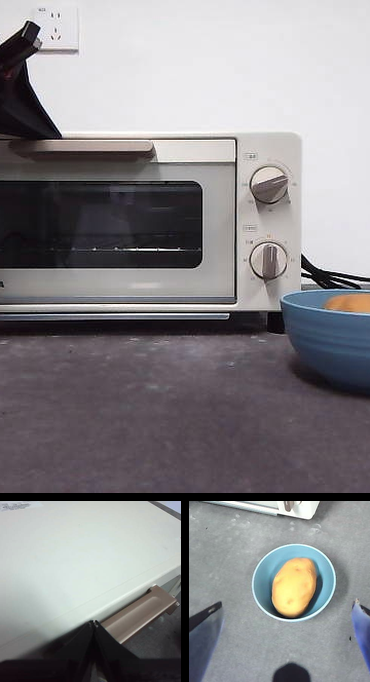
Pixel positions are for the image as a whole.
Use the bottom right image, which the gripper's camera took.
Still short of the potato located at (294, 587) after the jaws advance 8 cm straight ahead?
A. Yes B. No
A

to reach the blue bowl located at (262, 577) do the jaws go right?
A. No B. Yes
A

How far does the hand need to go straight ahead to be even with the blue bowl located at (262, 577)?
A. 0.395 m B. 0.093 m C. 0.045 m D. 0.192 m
D

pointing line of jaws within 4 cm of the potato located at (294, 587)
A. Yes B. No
B

